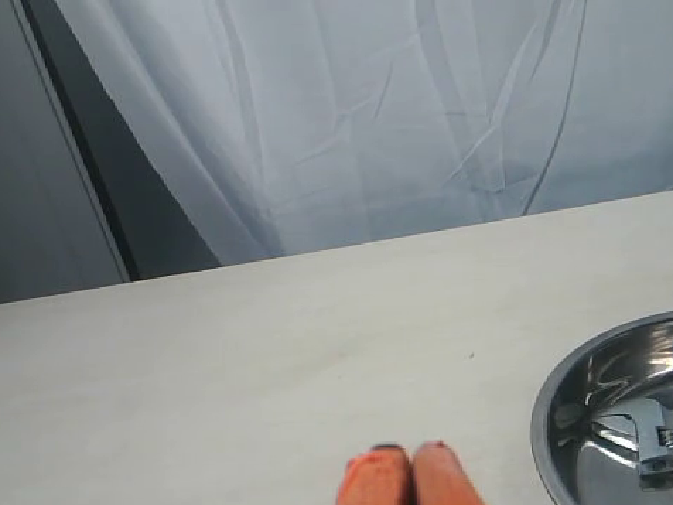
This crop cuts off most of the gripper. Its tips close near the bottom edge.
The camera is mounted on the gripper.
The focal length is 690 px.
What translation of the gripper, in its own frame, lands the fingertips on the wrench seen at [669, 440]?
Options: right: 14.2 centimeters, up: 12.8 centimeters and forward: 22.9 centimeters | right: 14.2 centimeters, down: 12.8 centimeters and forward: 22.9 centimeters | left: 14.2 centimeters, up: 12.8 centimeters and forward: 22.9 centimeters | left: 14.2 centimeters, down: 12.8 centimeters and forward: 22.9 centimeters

right: 14.2 centimeters, down: 12.8 centimeters and forward: 22.9 centimeters

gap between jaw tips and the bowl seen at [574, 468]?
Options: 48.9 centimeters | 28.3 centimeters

28.3 centimeters

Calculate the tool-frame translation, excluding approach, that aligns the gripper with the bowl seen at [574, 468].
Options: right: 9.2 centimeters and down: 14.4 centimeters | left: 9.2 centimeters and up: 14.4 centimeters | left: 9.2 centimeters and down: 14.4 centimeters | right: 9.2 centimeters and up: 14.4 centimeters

right: 9.2 centimeters and down: 14.4 centimeters

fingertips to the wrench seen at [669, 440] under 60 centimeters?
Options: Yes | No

Yes

